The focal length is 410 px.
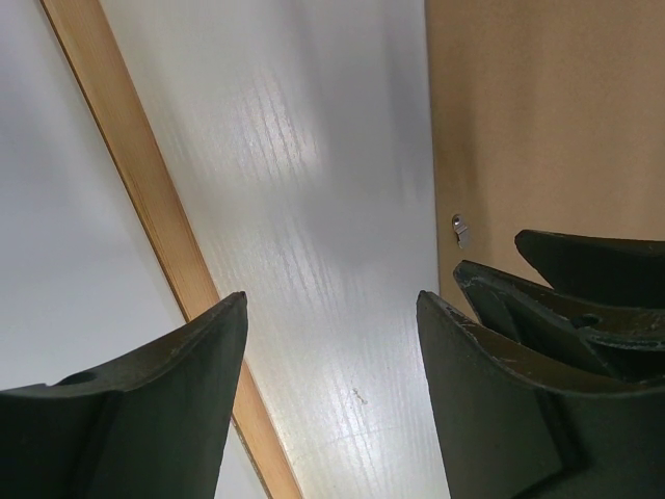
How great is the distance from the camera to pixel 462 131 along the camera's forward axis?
0.223 m

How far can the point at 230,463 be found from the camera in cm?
22.3

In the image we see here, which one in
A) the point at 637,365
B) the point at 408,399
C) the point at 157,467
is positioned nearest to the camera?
the point at 157,467

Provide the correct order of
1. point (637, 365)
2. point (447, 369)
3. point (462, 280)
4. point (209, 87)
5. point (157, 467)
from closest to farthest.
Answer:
point (157, 467)
point (447, 369)
point (637, 365)
point (209, 87)
point (462, 280)

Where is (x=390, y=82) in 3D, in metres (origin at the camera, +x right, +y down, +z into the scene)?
(0.027, -0.080, 0.195)

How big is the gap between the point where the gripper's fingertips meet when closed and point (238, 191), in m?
0.066

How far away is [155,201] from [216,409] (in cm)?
9.1

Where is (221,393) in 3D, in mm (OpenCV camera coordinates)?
(-32, 41, 116)

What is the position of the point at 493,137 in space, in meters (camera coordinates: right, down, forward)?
(0.093, -0.065, 0.235)

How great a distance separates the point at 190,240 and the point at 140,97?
59 millimetres

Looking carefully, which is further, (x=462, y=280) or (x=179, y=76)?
(x=462, y=280)

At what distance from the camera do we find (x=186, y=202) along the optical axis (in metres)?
0.172

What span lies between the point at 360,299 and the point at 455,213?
7.6 centimetres

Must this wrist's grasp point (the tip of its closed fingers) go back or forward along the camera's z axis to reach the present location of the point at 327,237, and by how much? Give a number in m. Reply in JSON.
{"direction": "forward", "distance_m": 0.058}

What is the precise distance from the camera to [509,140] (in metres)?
0.242

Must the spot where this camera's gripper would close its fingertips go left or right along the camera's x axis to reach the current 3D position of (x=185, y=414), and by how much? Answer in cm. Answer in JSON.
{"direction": "left", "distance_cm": 3.1}

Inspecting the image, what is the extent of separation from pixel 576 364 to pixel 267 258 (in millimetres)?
142

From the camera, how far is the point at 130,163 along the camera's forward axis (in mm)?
155

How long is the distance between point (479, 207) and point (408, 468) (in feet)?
0.660

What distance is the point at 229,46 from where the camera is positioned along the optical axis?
16.0 cm

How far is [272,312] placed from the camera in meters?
0.207

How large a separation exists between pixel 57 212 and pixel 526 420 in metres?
0.165

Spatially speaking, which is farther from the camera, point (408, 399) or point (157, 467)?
point (408, 399)

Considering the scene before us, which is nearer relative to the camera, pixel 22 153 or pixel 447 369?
pixel 447 369

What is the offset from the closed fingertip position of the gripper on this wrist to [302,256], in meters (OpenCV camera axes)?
(-0.013, -0.015, 0.055)

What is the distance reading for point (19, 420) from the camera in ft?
0.154

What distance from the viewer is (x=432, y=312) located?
0.125 metres
